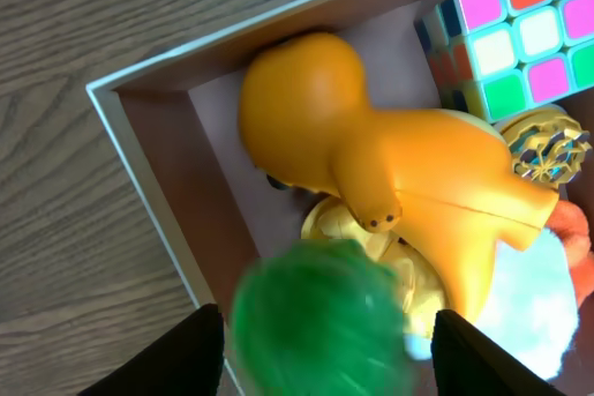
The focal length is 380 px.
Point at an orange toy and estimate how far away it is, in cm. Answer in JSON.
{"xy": [414, 164], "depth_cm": 13.3}
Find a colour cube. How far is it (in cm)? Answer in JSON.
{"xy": [514, 37], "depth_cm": 14.6}
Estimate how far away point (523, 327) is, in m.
0.158
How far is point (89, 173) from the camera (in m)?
0.211
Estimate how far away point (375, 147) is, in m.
0.137
